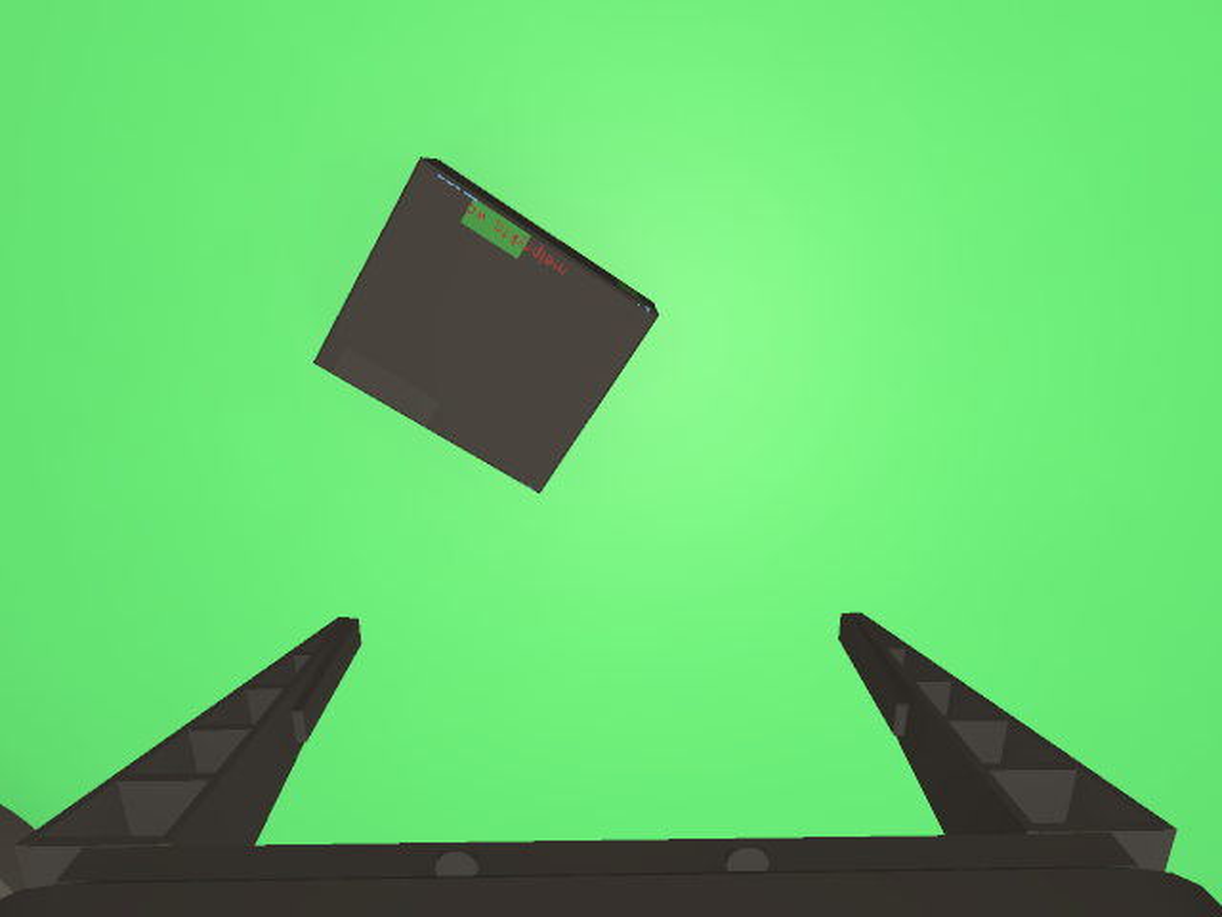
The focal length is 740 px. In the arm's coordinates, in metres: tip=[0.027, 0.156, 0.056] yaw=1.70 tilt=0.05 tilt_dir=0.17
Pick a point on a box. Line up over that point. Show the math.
Box: pixel (484, 327)
Going straight down, the gripper lands at: (599, 524)
Gap right in the image ≈ -0.026 m
Gap up in the image ≈ 0.060 m
Image right, in the arm's axes = (cos(yaw), sin(yaw)) = (cos(1.70), sin(1.70)) = (-0.129, 0.992)
Image up, in the arm's axes = (-sin(yaw), cos(yaw)) = (-0.992, -0.129)
Move = gap right * image right + gap up * image up = -0.026 * (-0.129, 0.992) + 0.060 * (-0.992, -0.129) = (-0.056, -0.034) m
Target = tip + move = (0.027, 0.156) + (-0.056, -0.034) = (-0.029, 0.122) m
Distance to move = sqrt((-0.056)^2 + (-0.034)^2) = 0.066 m
Lined up before moving (within 0.02 m)? 0.066 >= 0.02, so no
